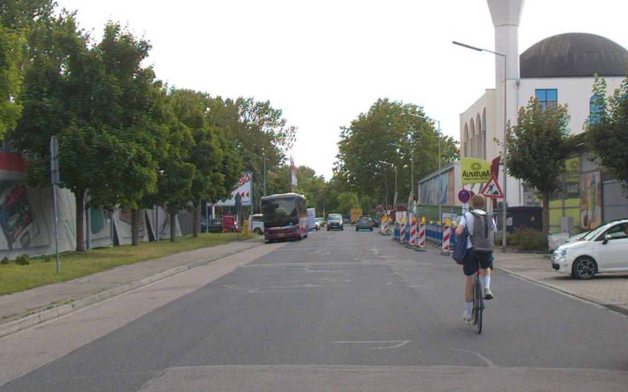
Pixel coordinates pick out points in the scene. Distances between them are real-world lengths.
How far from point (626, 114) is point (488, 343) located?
22.0 metres

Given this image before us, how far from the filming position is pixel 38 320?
16.0 m

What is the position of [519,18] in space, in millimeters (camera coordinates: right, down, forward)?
(17036, -13980, 71836)

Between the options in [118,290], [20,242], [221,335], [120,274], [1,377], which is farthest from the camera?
[20,242]

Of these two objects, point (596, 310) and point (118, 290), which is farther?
point (118, 290)

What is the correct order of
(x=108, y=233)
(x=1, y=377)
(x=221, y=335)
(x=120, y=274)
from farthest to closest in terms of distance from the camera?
(x=108, y=233) > (x=120, y=274) > (x=221, y=335) > (x=1, y=377)

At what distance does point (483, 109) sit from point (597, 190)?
1455 inches

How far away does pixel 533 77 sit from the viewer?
7651 centimetres

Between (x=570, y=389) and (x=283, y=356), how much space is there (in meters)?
3.41

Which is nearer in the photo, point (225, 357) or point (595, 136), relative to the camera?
point (225, 357)

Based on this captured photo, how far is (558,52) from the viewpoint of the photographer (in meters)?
76.8

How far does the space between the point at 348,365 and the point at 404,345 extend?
147 cm

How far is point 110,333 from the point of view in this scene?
13305 millimetres

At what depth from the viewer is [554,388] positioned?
793cm

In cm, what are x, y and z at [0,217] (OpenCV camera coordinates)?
(-1154, 76, 3281)

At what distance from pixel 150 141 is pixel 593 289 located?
67.8 feet

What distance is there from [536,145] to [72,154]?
19733 mm

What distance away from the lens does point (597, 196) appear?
41.8 meters

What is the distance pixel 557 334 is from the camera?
38.8 ft

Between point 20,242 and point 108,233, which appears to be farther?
point 108,233

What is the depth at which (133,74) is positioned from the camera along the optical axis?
1417 inches

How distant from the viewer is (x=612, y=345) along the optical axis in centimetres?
1089

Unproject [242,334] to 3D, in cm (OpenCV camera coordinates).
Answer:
(-97, 181, 1201)
